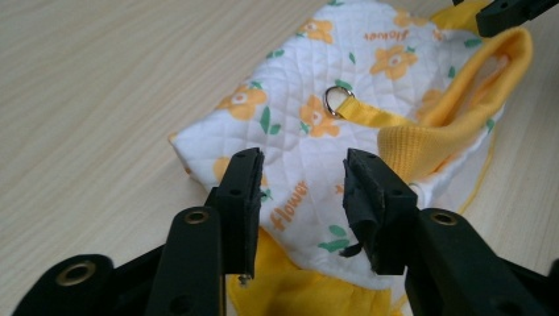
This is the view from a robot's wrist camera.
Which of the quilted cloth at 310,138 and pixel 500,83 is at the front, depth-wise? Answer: Pixel 500,83.
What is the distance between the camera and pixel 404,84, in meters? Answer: Its depth is about 0.188 m.
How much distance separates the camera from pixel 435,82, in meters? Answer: It's about 0.187 m away.
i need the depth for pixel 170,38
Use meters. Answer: Roughly 0.232 m.
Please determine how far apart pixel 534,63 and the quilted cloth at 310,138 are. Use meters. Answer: Looks like 0.219 m.
